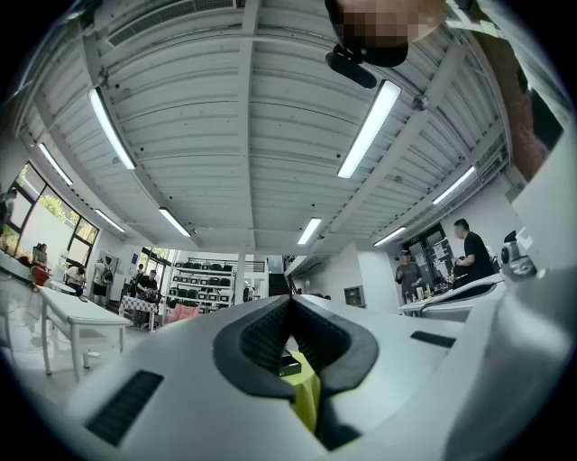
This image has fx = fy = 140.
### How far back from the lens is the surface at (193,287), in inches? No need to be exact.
126 in from the camera.

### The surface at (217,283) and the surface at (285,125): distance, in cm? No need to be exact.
Around 380 cm.

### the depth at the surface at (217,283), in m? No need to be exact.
Maybe 3.30 m.

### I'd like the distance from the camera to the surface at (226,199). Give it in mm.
The surface at (226,199) sits about 2387 mm away.

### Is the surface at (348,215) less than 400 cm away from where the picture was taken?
Yes

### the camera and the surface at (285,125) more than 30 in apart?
Yes

